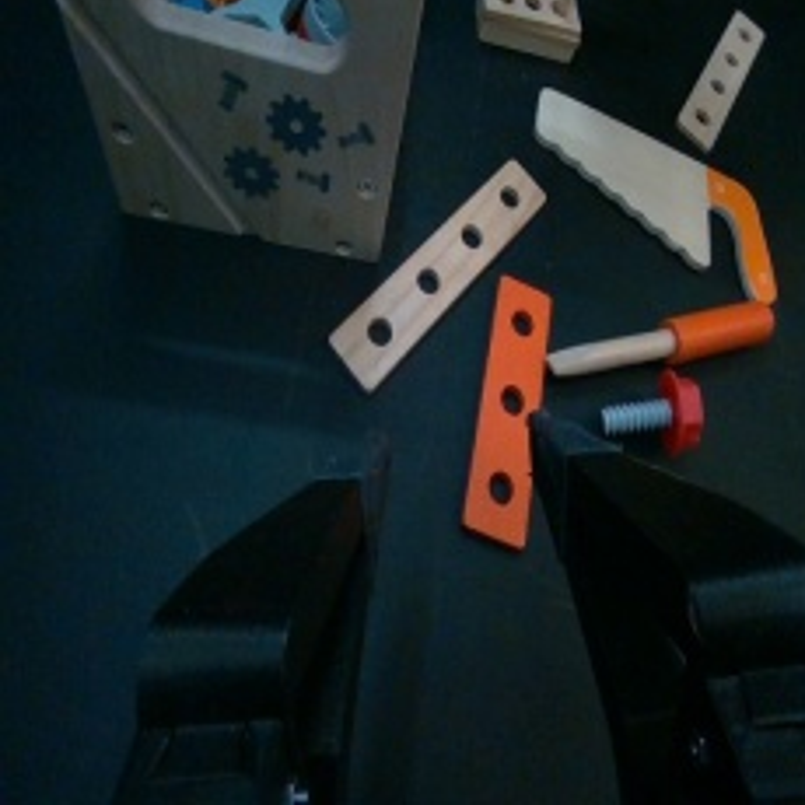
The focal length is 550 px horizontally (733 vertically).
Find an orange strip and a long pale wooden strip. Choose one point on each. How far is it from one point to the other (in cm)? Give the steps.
Orange strip: pixel (512, 407), depth ≈ 25.4 cm
Long pale wooden strip: pixel (439, 274), depth ≈ 26.6 cm
Difference across the image ≈ 5.8 cm
Depth difference = 26.6 − 25.4 = 1.2 cm
Straight-line distance = √(difference across the image² + depth difference²) = √(5.8² + 1.2²) = 5.9 cm
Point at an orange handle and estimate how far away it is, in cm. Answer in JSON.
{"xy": [750, 236], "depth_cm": 32.8}
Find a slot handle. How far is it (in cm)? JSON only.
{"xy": [243, 5], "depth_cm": 23.5}
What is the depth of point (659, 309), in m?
0.298
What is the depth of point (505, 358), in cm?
25.8
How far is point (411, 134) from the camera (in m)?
0.296
